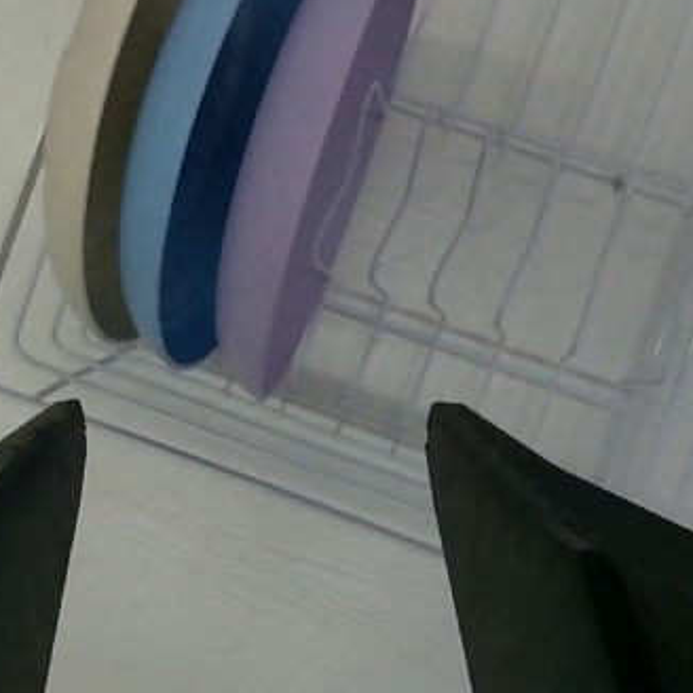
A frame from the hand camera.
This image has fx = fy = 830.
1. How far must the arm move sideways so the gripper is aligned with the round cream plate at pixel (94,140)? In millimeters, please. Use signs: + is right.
-47
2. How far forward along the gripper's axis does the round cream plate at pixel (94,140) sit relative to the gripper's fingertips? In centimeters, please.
11.4
